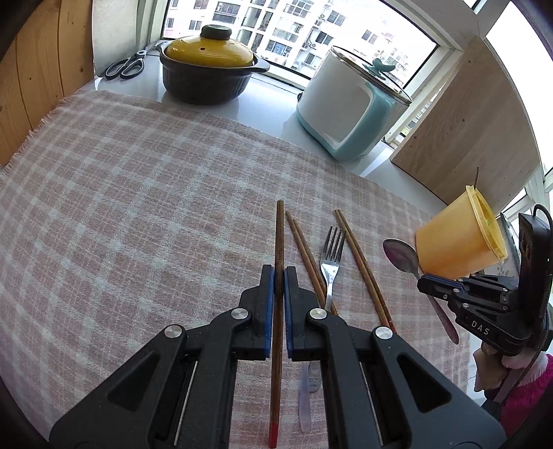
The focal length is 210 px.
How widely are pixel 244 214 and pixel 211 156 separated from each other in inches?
3.38

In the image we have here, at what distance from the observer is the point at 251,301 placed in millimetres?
87

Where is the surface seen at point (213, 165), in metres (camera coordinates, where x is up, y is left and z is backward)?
(0.061, 0.075, -0.237)

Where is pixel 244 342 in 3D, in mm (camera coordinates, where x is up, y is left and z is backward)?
(-44, 12, -66)

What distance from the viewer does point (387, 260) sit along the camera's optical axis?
0.884ft

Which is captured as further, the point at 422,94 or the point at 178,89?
the point at 422,94

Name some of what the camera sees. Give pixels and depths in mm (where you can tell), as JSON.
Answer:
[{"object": "yellow cup", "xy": [456, 242], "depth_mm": 228}, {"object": "single dark wooden chopstick", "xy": [278, 235]}]

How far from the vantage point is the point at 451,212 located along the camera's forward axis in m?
0.250

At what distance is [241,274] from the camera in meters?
0.190

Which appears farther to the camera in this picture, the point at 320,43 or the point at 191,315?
the point at 320,43

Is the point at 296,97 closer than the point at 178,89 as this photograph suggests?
No

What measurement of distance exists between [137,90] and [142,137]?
0.472ft

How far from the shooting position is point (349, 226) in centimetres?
27.1

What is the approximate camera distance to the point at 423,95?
34.5 cm

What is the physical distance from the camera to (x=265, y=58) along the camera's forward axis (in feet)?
1.343

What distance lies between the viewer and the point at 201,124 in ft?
0.861

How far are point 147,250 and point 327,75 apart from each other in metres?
0.328

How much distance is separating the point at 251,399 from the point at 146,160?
0.880ft
